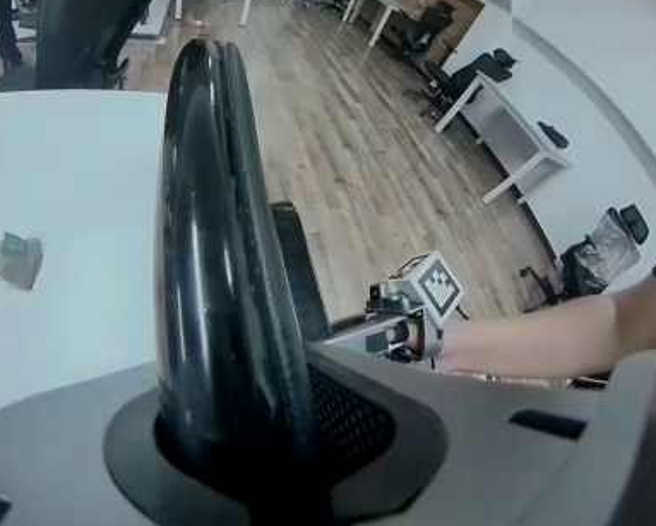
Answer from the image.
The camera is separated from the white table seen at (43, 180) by 6 in.
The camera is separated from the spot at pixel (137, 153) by 9 in.
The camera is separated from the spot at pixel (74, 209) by 7 in.
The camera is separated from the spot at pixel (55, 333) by 5 in.
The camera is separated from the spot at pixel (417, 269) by 12 in.
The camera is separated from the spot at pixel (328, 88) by 78 in.
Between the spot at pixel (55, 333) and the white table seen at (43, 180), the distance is 7 in.
